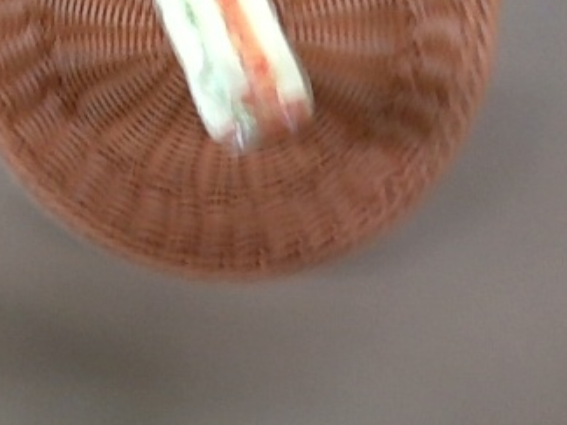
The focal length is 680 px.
From where the camera sits, does the surface at (552, 63) lie nearer than the surface at (226, 413)? Reply YES or NO. Answer: YES
Could you estimate how far the surface at (156, 380) is from the camera, in centimeters? Digits only. Answer: 51.3
Distance of the surface at (301, 34) from camera < 80 centimeters? Reply YES or NO. Answer: YES
In this picture, how far from the camera is the surface at (44, 72), in centimeters? Digits only. Answer: 41.5
